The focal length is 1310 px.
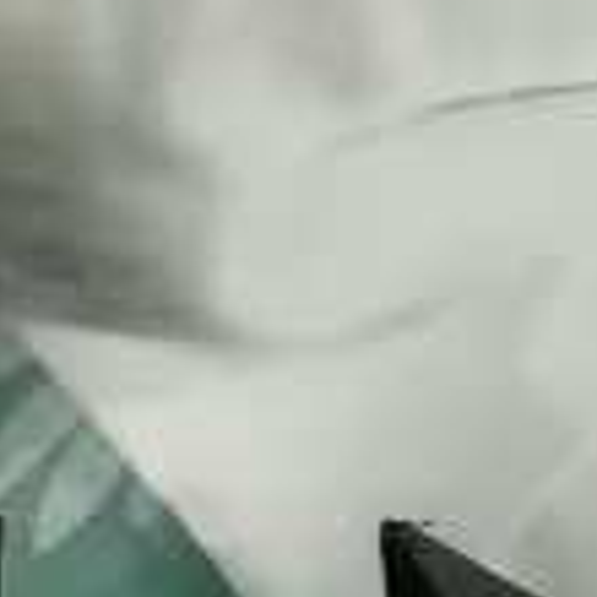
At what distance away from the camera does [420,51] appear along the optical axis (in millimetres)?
182

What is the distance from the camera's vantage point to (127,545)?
0.681ft

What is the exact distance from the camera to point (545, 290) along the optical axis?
0.855 ft

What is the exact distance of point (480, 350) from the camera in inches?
10.07

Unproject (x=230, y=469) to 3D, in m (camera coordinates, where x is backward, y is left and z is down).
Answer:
(-0.216, 0.011, 0.029)

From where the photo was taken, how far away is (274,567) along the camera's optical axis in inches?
9.85

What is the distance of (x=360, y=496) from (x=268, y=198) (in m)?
0.098

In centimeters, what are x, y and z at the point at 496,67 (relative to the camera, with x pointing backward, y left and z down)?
(-19.9, -2.9, -3.4)

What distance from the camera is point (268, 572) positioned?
25.0 cm

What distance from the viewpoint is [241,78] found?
0.159 meters

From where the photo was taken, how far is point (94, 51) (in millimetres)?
140

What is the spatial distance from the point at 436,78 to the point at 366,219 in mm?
24

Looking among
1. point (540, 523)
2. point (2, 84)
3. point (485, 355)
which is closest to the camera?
point (2, 84)

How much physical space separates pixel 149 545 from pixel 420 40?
0.092m

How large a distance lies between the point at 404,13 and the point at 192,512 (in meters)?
0.090

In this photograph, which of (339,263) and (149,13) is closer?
(149,13)

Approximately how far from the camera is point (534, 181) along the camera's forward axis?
0.753 feet

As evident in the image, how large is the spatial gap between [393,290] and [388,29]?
56 millimetres

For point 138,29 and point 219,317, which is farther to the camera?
point 219,317

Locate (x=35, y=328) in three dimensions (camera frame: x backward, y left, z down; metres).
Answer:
(-0.161, 0.033, 0.004)

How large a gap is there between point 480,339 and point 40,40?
138 millimetres

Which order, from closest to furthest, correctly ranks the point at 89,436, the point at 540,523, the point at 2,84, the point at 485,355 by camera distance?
the point at 2,84, the point at 89,436, the point at 485,355, the point at 540,523

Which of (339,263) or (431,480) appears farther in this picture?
(431,480)
